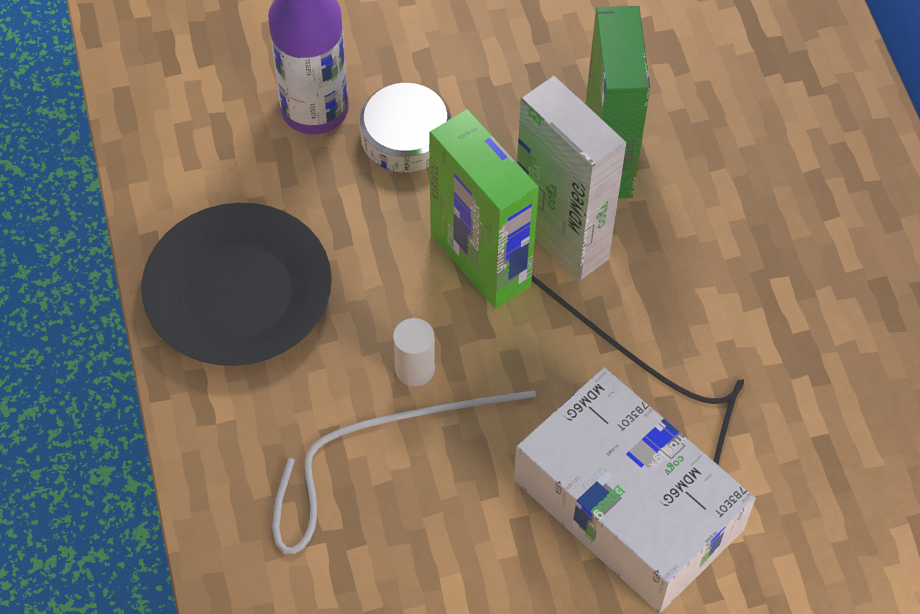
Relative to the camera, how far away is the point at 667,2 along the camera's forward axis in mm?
1794

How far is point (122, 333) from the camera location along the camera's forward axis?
233.9cm

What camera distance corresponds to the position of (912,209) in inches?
65.88

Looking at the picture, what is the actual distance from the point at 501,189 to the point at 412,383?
0.657 ft

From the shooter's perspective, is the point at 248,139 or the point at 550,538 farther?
the point at 248,139

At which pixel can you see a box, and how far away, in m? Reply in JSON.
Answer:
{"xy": [482, 208], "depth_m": 1.507}

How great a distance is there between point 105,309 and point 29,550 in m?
0.34

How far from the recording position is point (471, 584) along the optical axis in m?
1.49

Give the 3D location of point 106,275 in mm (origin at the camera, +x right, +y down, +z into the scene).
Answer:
(-466, -41, 2382)

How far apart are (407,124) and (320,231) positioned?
12.9 cm

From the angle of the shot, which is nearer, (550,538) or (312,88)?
(550,538)

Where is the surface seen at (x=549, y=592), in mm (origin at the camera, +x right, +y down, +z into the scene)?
(73, 234, 1484)

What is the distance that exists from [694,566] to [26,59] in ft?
4.84

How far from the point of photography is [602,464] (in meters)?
1.47

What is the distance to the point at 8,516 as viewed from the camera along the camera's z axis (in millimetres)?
2210

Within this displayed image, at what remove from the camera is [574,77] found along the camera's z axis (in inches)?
68.79

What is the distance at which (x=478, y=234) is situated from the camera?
155.0 cm

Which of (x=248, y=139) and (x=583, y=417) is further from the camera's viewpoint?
(x=248, y=139)
